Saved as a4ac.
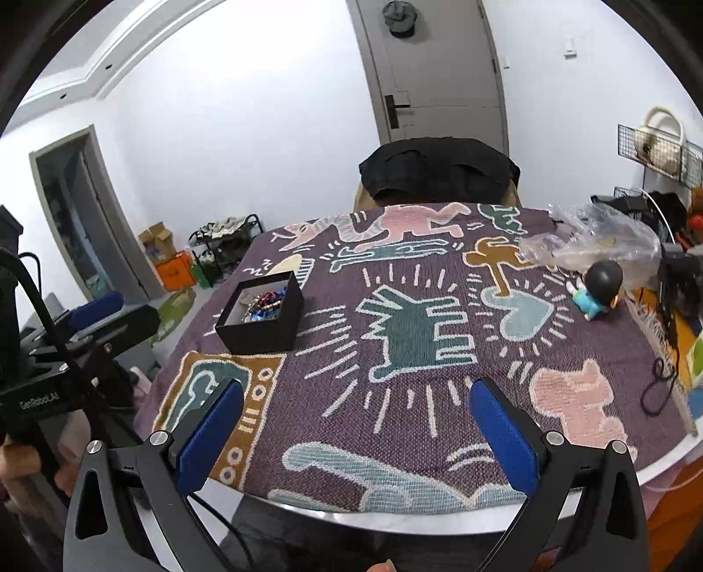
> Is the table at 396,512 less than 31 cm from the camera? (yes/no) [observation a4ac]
yes
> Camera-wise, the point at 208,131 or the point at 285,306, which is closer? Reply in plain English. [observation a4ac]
That's the point at 285,306.
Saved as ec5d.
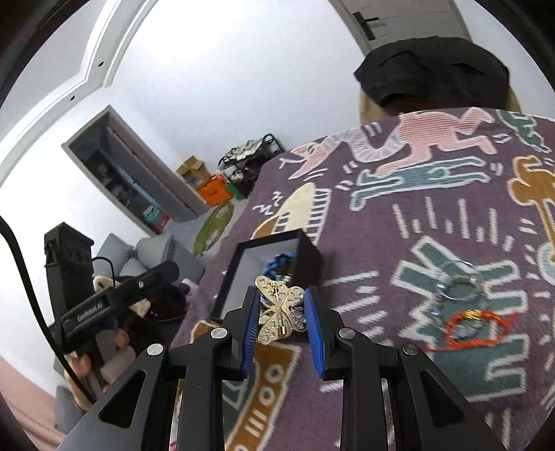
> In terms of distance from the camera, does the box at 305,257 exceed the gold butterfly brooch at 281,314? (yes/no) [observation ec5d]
yes
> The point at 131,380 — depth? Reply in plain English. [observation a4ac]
Looks like 102.6 cm.
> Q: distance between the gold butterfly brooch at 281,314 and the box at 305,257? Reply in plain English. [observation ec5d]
Straight line: 11.7 cm.
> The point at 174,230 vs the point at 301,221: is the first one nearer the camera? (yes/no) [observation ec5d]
no
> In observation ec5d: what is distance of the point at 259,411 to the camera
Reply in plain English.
It's 17.8 cm away.
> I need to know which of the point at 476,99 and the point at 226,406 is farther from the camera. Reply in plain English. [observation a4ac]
The point at 476,99 is the more distant one.
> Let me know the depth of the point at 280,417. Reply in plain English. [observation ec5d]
Estimated at 16.4 cm.
